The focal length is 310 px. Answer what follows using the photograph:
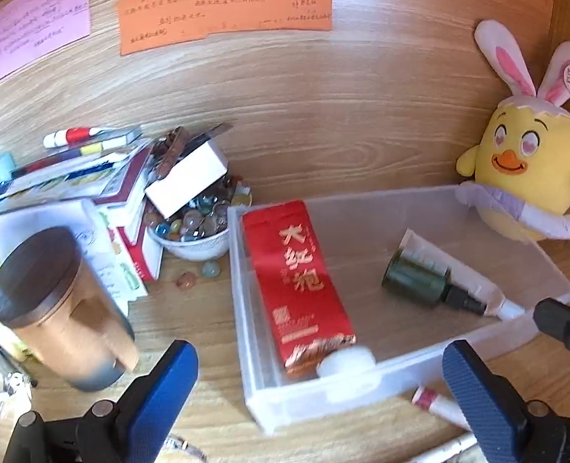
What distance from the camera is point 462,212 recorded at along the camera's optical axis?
29.9cm

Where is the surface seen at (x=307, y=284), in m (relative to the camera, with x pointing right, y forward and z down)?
(0.017, 0.232, 0.040)

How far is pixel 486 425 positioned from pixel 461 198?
0.278m

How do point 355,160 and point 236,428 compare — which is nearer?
point 236,428

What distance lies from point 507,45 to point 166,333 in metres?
0.478

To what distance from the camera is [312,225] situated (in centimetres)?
27.5

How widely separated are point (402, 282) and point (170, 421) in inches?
8.06

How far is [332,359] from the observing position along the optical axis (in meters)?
0.189

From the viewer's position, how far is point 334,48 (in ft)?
0.910

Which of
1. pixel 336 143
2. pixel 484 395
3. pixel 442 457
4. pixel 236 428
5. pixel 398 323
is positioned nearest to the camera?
pixel 484 395

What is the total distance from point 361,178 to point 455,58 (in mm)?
198

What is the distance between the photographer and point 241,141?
32.8cm

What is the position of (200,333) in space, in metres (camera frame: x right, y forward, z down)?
(-0.076, 0.253, 0.087)

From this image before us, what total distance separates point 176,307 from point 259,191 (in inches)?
6.54

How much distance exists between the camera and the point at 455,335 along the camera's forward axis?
0.756 ft

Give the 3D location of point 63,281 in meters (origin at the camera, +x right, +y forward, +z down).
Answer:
(-0.141, 0.157, 0.027)

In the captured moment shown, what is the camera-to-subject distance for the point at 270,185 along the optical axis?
0.365 meters

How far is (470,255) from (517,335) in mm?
133

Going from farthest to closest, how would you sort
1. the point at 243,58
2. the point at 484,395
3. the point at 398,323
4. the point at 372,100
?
the point at 372,100 > the point at 243,58 > the point at 398,323 > the point at 484,395

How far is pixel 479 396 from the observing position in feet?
0.218

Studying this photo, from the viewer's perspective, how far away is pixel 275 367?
0.661 ft

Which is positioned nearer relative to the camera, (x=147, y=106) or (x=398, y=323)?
(x=398, y=323)
